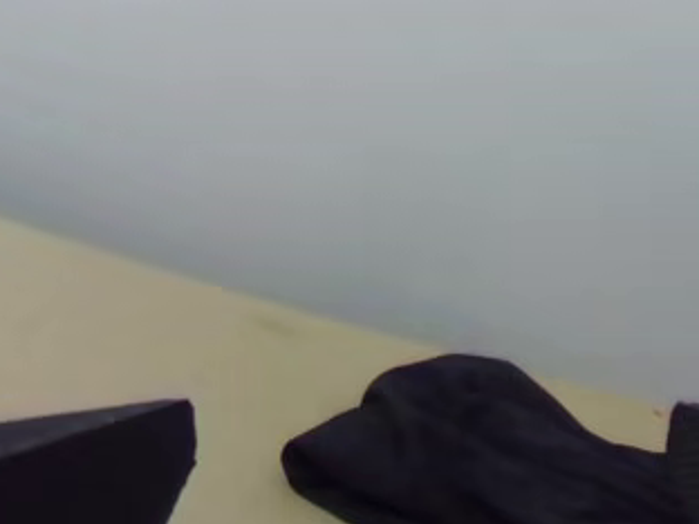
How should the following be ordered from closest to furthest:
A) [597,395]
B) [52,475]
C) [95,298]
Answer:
[52,475], [95,298], [597,395]

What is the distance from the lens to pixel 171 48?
58.3cm

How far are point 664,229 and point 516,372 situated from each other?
238 mm

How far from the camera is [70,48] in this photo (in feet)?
1.923

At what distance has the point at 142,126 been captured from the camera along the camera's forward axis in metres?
0.601

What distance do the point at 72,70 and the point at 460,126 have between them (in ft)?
1.047

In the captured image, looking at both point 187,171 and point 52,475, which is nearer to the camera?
point 52,475

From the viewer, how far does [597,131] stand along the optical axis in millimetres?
584

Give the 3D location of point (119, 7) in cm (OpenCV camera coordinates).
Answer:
(-18.8, -20.0, 57.5)

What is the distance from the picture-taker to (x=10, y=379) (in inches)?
14.34

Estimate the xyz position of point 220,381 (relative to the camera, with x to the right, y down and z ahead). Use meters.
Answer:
(-0.074, 0.068, 0.431)

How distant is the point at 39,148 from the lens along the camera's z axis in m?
0.610

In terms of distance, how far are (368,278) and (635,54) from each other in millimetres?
281

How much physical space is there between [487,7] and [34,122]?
382 millimetres

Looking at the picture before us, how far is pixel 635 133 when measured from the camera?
58.2 centimetres

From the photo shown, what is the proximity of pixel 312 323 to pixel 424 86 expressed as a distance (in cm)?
20.0

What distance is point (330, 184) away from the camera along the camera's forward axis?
0.606 meters

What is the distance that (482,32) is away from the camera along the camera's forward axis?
56.7 centimetres

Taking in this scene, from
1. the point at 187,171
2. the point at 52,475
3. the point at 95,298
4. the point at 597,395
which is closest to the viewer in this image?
the point at 52,475

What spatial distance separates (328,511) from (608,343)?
37.7 cm

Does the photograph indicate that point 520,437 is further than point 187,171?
No

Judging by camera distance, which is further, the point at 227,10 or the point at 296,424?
the point at 227,10

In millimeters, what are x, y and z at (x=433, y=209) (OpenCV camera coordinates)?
(66, -42, 608)
